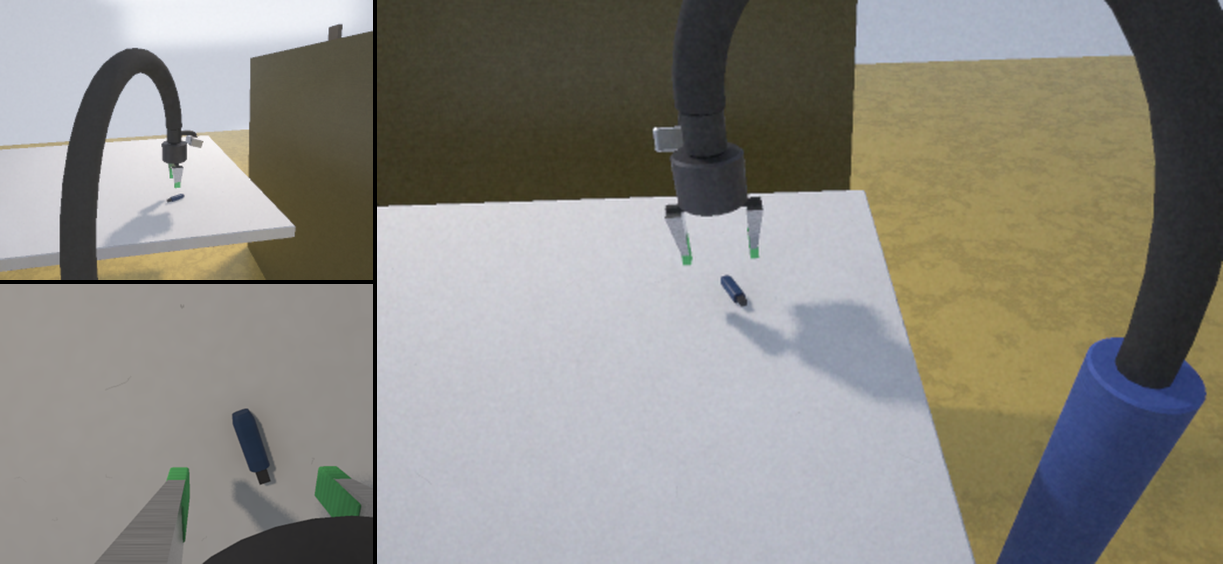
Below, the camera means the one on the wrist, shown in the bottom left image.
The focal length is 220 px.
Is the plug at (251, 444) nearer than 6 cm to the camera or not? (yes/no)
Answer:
no
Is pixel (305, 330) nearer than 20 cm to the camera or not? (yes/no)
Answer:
yes
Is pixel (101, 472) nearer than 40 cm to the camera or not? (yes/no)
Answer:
yes
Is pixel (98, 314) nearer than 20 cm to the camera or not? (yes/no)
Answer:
yes
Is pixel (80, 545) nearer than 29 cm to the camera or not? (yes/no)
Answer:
yes
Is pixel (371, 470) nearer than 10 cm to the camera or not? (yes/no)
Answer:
no
